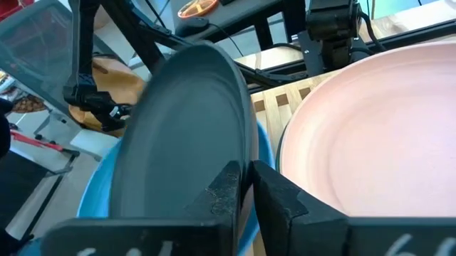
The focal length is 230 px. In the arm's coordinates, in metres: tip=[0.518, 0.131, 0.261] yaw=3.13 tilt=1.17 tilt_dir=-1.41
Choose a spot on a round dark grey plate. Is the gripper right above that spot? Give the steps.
Round dark grey plate: at (190, 132)
Where the gripper would land: (247, 168)
Offset right in the image: about -0.050 m
Offset up in the image: about 0.062 m
Image right, in the arm's axes = (cos(yaw), sin(yaw)) = (cos(3.13), sin(3.13)) = (-1.000, 0.012)
Image up, in the arm's axes = (-sin(yaw), cos(yaw)) = (-0.012, -1.000)
Move = offset right * image right + offset up * image up = -0.050 * (-1.000, 0.012) + 0.062 * (-0.012, -1.000) = (0.049, -0.063) m
Target = tip + move = (0.518, 0.131) + (0.049, -0.063) = (0.567, 0.068) m
Distance to move = sqrt(0.049^2 + (-0.063)^2) = 0.080 m
Lined up (within 0.02 m)? 0.080 >= 0.02, so no
